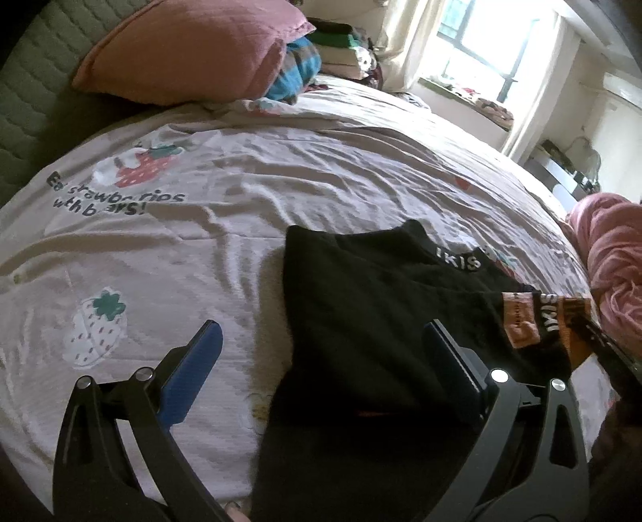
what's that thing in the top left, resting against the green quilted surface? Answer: it's a pink pillow.
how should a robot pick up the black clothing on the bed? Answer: pinch an edge and lift gently
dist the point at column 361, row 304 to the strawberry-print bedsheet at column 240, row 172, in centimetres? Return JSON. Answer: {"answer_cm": 22.2}
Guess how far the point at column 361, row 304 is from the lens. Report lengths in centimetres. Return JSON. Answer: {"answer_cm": 19.7}
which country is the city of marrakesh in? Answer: marrakesh is in morocco.
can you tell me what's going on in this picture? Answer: two dark grippers reach over a bed with a printed sheet, where black clothing is laid out near a pillow and a stack of folded fabrics.
